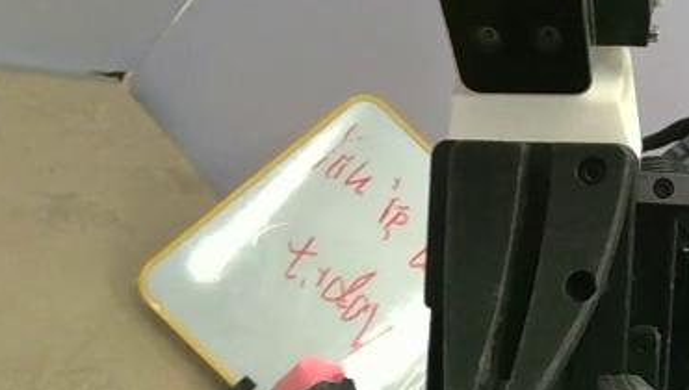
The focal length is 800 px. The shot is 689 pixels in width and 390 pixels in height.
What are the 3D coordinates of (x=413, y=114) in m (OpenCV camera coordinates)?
(0.078, -0.087, 0.882)

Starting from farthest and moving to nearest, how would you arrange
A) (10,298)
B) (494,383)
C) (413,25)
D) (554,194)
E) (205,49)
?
1. (205,49)
2. (413,25)
3. (10,298)
4. (554,194)
5. (494,383)

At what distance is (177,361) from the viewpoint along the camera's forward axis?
0.70 meters

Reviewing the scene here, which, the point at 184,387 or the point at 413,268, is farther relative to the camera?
the point at 413,268

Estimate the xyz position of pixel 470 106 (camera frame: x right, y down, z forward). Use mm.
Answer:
(38, -26, 238)

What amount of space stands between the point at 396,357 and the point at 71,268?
273 mm

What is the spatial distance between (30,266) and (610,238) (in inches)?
22.41

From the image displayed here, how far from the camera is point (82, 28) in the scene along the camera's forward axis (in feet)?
3.05

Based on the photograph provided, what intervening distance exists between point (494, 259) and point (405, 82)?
0.70m

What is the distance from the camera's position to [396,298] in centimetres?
71.5

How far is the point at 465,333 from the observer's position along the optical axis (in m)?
0.19

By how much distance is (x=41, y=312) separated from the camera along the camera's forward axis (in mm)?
643

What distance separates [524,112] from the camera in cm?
22.8

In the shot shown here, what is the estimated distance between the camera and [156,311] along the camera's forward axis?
0.70 metres

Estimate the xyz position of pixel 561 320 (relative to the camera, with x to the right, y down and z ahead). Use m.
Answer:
(0.052, 0.030, 0.186)

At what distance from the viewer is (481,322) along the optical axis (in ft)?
0.63

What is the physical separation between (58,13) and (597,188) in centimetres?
79.1

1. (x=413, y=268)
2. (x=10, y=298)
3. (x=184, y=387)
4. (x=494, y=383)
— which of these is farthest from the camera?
(x=413, y=268)

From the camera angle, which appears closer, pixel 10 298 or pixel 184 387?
pixel 10 298

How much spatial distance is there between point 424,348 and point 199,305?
192mm

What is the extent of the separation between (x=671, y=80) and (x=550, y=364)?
0.65 metres

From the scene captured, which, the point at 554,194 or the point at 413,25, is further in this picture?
the point at 413,25

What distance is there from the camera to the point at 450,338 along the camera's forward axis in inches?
7.56
